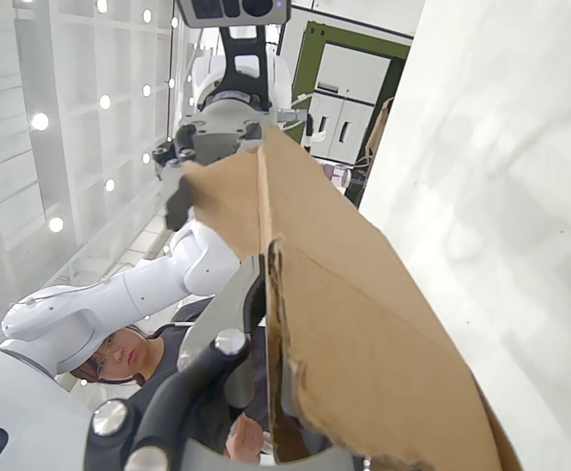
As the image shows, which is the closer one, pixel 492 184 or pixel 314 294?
pixel 314 294

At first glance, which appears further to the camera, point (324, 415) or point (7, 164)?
point (7, 164)

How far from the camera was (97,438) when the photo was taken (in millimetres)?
65

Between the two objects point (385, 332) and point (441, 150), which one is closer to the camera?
point (385, 332)

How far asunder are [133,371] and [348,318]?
36.28 inches

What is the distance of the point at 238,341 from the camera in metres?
0.083

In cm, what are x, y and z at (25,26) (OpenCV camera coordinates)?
(-343.2, -276.8, 398.9)

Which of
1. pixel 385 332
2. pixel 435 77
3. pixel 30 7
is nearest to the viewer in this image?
pixel 385 332

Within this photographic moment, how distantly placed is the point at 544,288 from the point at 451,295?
10.7 centimetres

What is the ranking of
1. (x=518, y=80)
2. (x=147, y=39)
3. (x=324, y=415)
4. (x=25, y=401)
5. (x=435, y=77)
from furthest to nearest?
(x=147, y=39) > (x=435, y=77) > (x=25, y=401) > (x=518, y=80) > (x=324, y=415)

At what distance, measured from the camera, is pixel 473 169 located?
0.319 meters

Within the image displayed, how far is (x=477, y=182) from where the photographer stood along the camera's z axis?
31.0 cm

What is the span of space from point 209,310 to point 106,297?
47.3 cm

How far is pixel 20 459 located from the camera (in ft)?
0.973

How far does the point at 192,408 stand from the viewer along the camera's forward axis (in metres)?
0.067

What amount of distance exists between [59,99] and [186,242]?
550.5 centimetres

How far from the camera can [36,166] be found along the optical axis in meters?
4.546

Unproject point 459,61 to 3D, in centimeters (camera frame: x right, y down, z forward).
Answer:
(20.6, -20.8, 37.5)

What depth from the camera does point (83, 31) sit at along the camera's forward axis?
468.5 cm

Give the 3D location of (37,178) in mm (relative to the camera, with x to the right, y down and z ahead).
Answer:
(-3642, -848, 4510)

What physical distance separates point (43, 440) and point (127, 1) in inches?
279.47

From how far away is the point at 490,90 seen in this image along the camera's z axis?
310 millimetres

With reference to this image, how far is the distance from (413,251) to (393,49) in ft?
2.172
